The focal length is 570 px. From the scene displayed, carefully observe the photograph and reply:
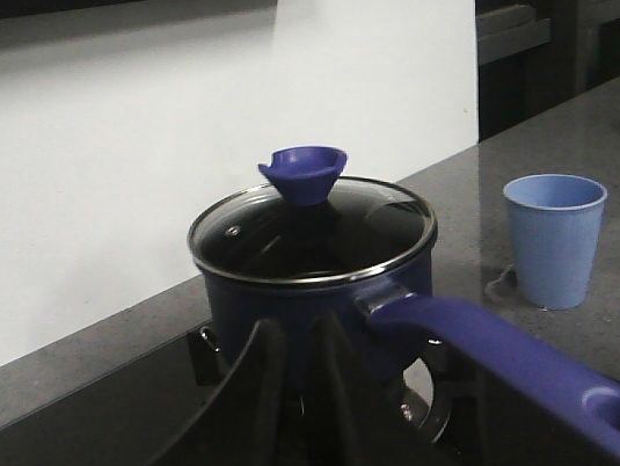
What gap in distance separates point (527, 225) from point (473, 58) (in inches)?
20.40

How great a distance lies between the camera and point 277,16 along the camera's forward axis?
0.654 m

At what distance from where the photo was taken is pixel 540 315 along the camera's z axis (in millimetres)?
523

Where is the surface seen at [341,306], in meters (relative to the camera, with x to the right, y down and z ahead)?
(0.018, 0.042, 0.329)

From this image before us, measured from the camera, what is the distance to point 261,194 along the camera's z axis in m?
0.437

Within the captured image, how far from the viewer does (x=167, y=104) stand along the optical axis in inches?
23.37

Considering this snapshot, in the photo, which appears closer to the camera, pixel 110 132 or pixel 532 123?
pixel 110 132

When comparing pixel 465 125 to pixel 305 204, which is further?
pixel 465 125

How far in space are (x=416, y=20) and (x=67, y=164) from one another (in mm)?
534

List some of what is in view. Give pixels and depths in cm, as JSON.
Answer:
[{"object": "pot", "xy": [239, 290], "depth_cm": 34.2}, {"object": "long blue handle", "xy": [507, 366], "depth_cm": 23.2}, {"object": "blue knob", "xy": [304, 168], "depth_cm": 39.2}, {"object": "light blue cup", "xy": [552, 240], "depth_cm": 49.5}]

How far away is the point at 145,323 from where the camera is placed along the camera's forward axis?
22.69 inches

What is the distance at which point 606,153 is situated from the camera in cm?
87.3

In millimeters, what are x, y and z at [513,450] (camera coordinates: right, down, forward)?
(133, 141, 387)

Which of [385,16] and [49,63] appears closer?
[49,63]

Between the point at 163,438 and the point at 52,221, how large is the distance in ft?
0.801

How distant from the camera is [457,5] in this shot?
34.16 inches

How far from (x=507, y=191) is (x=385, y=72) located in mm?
342

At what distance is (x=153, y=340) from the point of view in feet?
1.805
